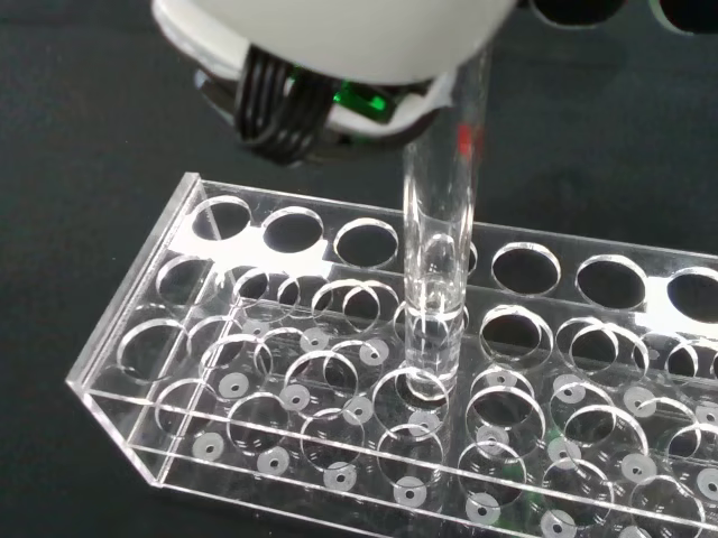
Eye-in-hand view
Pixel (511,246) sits 20.5 cm from the camera.
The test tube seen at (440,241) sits 14.6 cm from the camera.
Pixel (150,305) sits 20.3 cm from the camera.
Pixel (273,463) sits 23.4 cm from the camera.
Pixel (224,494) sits 23.4 cm from the camera.
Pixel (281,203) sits 22.2 cm from the camera.
